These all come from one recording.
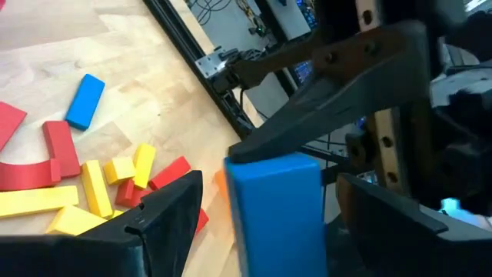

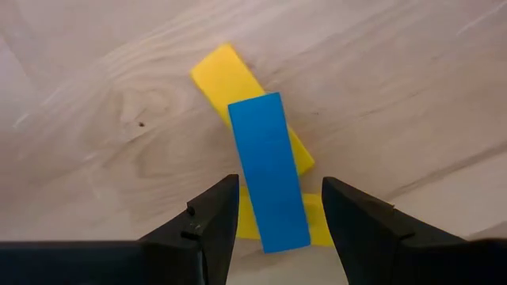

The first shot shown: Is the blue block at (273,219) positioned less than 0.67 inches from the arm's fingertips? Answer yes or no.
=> No
